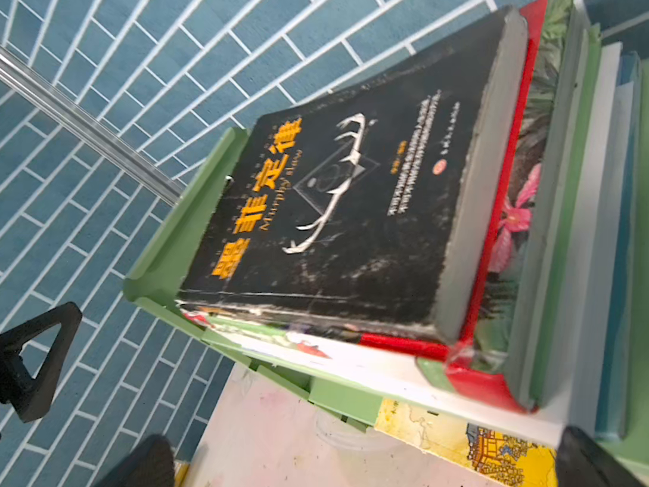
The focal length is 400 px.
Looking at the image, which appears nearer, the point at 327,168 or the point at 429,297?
the point at 429,297

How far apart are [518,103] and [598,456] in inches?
5.14

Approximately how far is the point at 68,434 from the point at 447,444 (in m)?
0.682

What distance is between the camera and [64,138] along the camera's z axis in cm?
77.7

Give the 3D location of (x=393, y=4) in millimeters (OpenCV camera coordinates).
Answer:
(71, -225, 388)

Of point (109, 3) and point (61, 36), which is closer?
point (109, 3)

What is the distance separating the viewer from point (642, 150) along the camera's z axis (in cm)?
18.4

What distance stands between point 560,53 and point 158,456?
19.7cm

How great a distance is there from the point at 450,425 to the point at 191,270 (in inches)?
9.34

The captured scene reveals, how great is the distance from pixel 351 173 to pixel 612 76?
0.129 meters

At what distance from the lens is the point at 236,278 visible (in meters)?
0.239

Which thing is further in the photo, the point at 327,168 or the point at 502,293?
the point at 327,168

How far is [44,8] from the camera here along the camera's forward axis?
590 millimetres

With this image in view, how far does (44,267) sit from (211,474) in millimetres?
441

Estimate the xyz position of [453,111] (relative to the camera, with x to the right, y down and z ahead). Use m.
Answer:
(0.056, -0.053, 0.165)

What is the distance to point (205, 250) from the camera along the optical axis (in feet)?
0.949

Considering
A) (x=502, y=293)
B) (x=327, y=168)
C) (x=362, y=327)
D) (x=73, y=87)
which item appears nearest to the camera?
(x=502, y=293)

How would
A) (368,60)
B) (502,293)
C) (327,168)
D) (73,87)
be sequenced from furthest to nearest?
(73,87), (368,60), (327,168), (502,293)

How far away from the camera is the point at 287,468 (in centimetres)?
62.1

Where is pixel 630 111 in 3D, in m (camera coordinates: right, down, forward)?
(0.147, -0.059, 0.179)

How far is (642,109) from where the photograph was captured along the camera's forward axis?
0.194 meters

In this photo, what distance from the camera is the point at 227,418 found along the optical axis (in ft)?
2.587

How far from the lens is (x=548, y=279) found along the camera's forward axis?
13.8 cm
